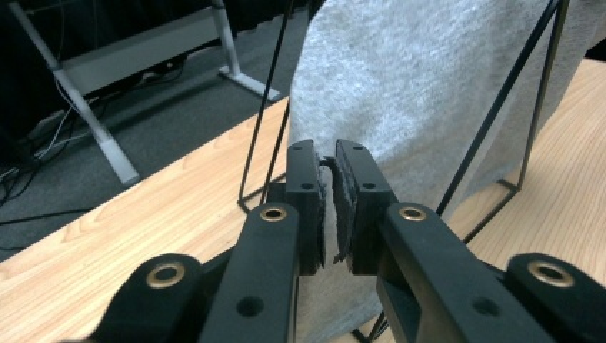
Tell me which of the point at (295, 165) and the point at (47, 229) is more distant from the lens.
point at (47, 229)
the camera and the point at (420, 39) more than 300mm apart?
No
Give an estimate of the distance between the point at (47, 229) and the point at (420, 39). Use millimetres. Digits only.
1409
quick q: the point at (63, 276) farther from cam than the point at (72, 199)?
No
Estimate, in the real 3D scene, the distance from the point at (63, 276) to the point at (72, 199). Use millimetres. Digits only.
1193
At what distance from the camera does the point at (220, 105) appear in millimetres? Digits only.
1606
